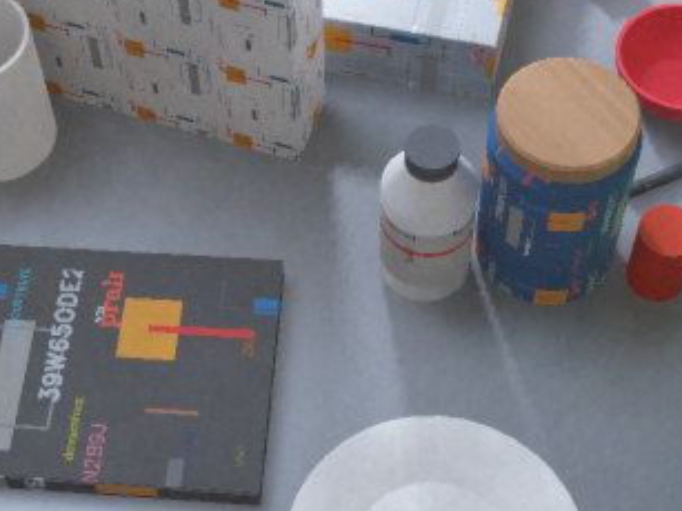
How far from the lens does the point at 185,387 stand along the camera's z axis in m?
0.870

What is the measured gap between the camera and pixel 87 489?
0.847m

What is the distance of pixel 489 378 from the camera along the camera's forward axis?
2.916 ft

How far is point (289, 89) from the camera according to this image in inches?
35.83

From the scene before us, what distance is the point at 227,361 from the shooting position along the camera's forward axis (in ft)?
2.884

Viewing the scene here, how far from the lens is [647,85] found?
3.270ft

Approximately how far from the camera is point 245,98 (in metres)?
0.933
